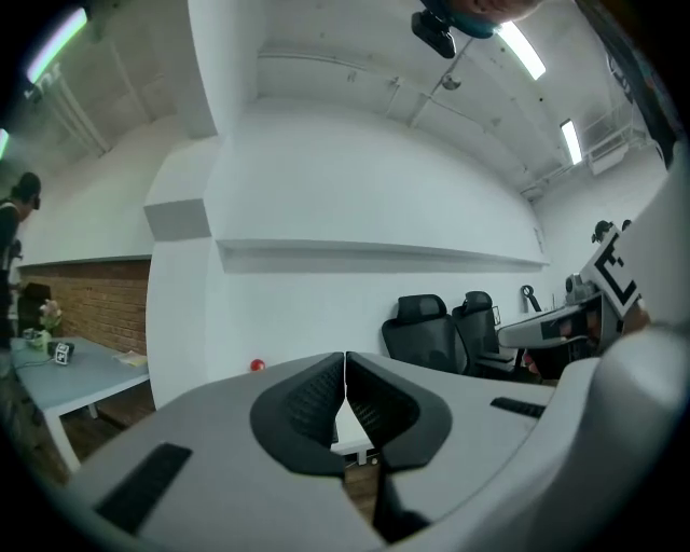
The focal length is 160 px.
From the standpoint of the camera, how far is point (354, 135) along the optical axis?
1.226 meters

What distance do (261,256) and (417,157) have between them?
1701mm

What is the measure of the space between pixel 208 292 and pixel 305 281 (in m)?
0.563

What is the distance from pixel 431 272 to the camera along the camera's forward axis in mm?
1282

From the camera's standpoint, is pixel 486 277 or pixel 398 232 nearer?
pixel 398 232

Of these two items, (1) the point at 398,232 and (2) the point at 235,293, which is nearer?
(2) the point at 235,293

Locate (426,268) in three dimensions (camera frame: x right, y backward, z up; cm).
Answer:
(65.1, -127.2, 4.9)

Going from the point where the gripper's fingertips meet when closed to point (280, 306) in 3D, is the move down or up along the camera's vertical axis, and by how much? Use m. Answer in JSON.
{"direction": "down", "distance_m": 0.142}

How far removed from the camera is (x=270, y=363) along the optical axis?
848mm

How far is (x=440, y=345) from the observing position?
0.980 meters

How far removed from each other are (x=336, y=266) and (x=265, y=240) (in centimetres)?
47.5

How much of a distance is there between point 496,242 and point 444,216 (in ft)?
2.804

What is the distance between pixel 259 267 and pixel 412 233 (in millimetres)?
1069

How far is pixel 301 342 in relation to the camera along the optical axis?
3.035 ft

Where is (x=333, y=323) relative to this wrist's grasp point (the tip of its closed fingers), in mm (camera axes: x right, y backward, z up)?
(-98, -887, -257)

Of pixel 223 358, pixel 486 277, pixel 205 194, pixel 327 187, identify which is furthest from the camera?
pixel 486 277

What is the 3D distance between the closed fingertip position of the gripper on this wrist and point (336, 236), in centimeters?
89.5

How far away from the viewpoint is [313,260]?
1052mm

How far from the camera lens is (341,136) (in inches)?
46.54

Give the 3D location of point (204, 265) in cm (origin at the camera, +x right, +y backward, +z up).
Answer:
(-77.2, -70.5, 4.9)

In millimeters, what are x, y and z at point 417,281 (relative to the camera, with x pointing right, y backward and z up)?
(550, -1222, -56)

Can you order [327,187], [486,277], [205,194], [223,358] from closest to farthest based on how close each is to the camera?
[205,194] < [223,358] < [327,187] < [486,277]

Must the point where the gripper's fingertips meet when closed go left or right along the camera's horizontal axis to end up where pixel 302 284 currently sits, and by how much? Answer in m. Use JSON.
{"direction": "left", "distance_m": 0.296}

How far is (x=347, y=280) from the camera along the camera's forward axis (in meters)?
1.081

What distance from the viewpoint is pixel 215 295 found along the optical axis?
0.759 meters

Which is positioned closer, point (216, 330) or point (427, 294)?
point (216, 330)

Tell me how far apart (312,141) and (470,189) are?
1.764 meters
